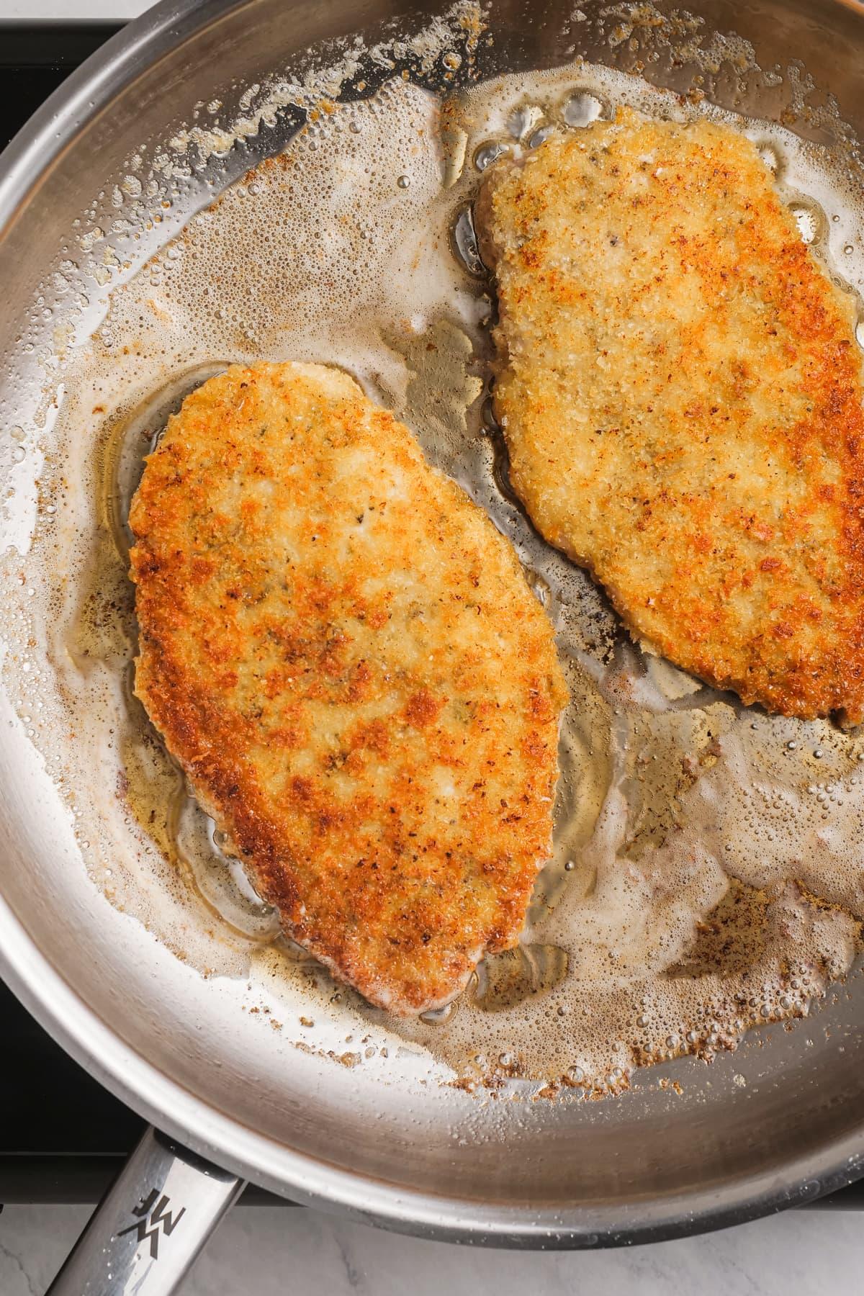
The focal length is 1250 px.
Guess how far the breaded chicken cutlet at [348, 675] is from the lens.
302 millimetres
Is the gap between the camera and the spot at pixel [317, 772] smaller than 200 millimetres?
no
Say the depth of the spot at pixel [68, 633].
327 millimetres
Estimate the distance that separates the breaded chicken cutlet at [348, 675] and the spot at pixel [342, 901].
56 millimetres
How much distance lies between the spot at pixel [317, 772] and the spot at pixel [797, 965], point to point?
139 millimetres
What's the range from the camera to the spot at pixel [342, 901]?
307 millimetres
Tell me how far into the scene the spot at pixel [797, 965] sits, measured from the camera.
333 millimetres
